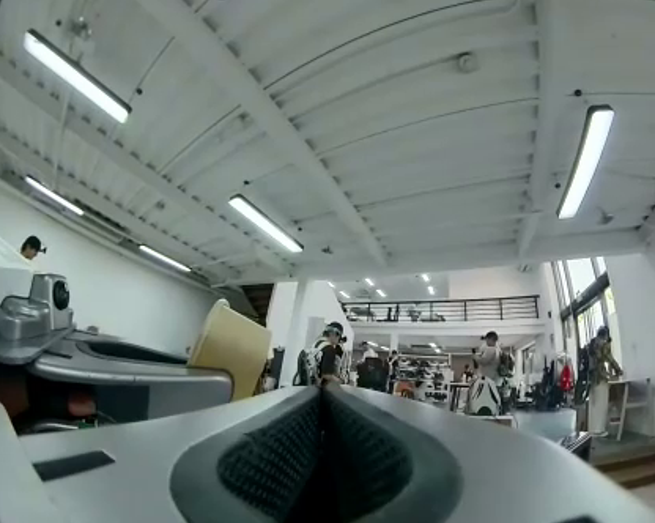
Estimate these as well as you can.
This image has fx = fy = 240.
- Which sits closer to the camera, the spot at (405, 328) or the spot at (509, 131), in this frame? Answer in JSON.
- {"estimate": "spot at (509, 131)"}
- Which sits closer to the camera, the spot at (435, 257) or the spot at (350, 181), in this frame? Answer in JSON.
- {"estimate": "spot at (350, 181)"}
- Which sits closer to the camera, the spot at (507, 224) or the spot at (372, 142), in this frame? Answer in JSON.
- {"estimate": "spot at (372, 142)"}
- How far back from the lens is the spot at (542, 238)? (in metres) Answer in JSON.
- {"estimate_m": 2.83}
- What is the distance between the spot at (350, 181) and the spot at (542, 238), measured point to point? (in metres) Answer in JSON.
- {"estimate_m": 2.99}
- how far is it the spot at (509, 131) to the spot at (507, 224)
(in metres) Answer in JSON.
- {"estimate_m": 1.53}
